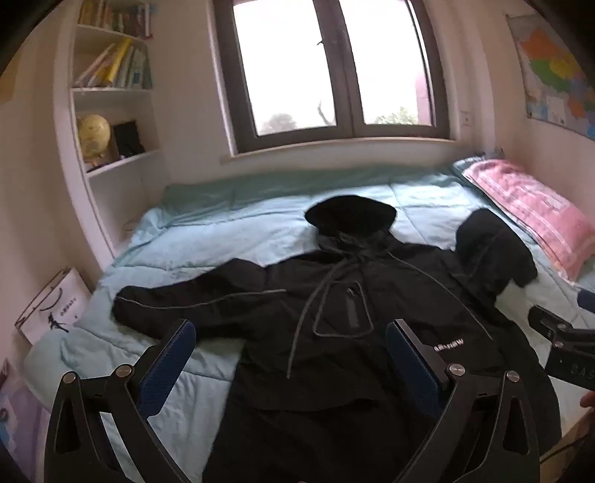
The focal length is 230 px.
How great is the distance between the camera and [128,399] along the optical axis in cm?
4.9

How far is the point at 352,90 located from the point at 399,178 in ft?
1.659

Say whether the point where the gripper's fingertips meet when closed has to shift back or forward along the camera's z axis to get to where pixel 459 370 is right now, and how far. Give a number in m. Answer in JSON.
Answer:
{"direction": "back", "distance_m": 0.070}

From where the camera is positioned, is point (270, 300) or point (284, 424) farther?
point (270, 300)

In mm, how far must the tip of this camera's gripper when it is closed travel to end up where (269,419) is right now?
215

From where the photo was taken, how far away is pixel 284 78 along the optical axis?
2.960 feet

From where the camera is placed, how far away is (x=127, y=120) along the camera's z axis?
0.815 meters

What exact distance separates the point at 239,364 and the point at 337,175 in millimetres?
879

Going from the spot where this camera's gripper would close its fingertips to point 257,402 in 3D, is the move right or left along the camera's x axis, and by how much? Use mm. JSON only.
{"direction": "left", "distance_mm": 47}

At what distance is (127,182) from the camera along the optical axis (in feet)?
2.967

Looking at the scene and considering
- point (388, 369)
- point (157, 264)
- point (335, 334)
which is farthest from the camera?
point (157, 264)

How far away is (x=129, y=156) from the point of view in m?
0.815

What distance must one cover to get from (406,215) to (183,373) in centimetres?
77.7

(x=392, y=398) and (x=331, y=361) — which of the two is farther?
(x=331, y=361)

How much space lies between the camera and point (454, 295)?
389 mm

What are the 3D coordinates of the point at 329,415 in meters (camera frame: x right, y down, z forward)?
(0.048, 0.209, 0.240)

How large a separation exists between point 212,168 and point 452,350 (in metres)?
1.128

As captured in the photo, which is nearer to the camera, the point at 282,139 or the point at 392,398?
the point at 392,398

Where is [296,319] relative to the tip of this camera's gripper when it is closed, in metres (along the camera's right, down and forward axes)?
(0.009, 0.086, 0.281)

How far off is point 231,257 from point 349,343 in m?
0.414

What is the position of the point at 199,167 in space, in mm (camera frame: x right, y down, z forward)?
(-452, -421, 1010)

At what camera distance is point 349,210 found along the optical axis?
64.9cm

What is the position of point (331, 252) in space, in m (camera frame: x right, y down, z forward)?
(0.096, -0.002, 0.570)

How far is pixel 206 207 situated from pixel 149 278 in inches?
18.38

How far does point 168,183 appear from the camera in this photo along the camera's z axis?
3.424ft

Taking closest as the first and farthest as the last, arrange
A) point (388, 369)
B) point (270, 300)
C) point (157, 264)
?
point (388, 369) → point (270, 300) → point (157, 264)

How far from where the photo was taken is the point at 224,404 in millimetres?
281
